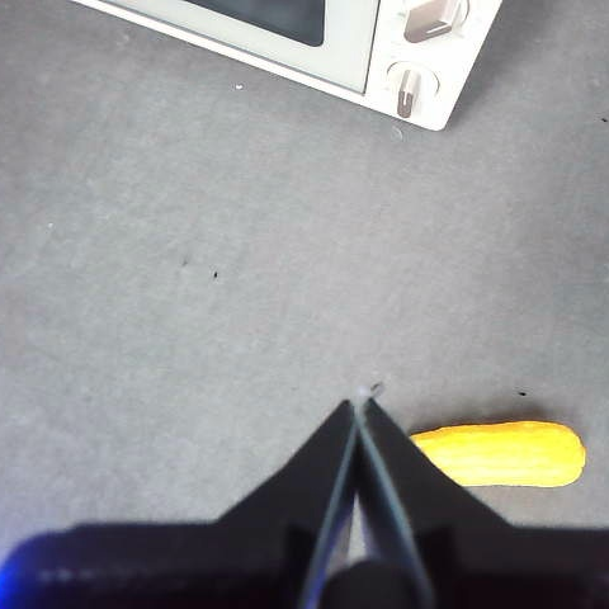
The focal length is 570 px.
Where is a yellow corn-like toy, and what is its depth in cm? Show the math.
Location: (523, 453)
Endpoints: (498, 424), (498, 484)
Size in pixels = 484 - 424 = 60 px
Actual size: about 4.0 cm
Depth = focal length * actual size / size in pixels = 570 * 4.0 / 60 = 38.0 cm
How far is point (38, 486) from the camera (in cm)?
38.7
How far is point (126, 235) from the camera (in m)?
0.427
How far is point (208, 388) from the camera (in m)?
0.411
